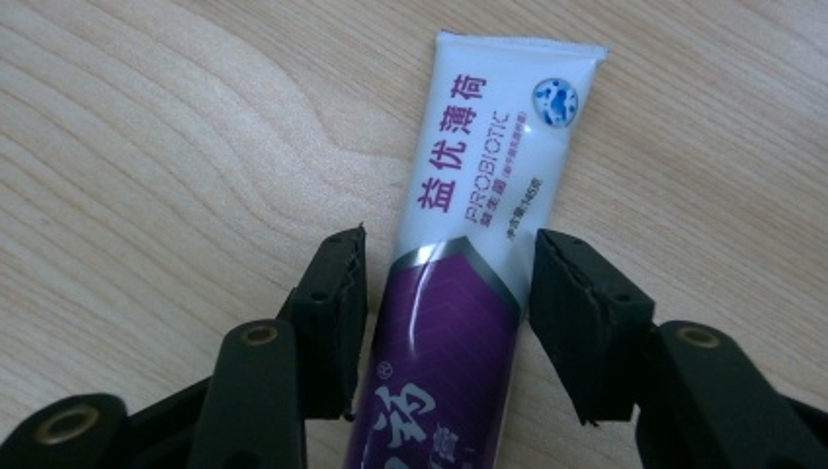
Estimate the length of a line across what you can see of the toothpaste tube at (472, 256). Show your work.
Real size: about 3.2 cm
Opposite edges: (398, 240), (529, 269)
Apparent size = sqrt((529 - 398)^2 + (269 - 240)^2) = 134 px
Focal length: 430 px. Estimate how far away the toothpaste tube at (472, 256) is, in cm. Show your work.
Distance = focal length * real size / apparent size = 430 * 3.2 / 134 = 10.3 cm
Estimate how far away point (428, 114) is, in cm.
10.9
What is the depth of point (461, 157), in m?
0.101
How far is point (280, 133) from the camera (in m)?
0.120
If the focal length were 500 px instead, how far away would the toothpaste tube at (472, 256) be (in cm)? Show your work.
Distance = focal length * real size / apparent size = 500 * 3.2 / 134 = 11.9 cm
